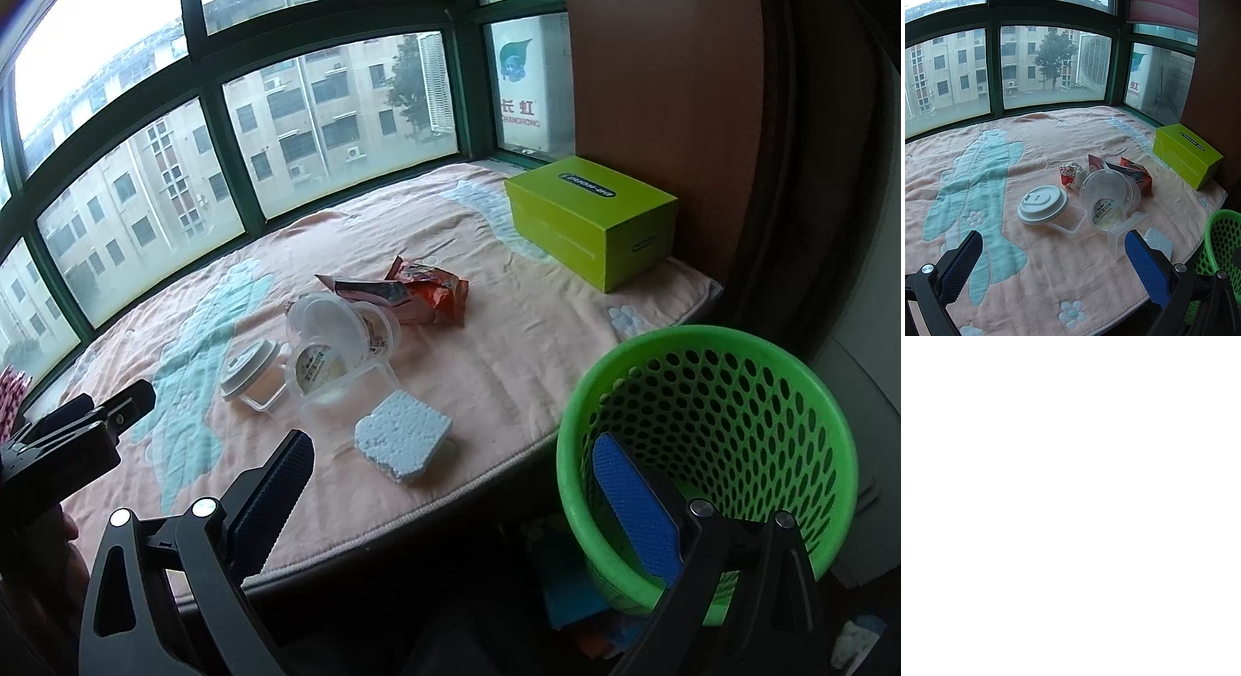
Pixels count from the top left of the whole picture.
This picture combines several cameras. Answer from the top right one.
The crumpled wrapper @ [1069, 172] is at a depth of 13.9 inches.
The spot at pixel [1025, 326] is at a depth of 6.0 inches.
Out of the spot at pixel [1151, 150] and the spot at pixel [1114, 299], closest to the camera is the spot at pixel [1114, 299].
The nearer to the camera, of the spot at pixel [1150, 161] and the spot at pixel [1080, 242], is the spot at pixel [1080, 242].
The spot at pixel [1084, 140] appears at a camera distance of 21.9 inches.
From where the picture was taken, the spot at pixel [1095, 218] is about 11.3 inches away.
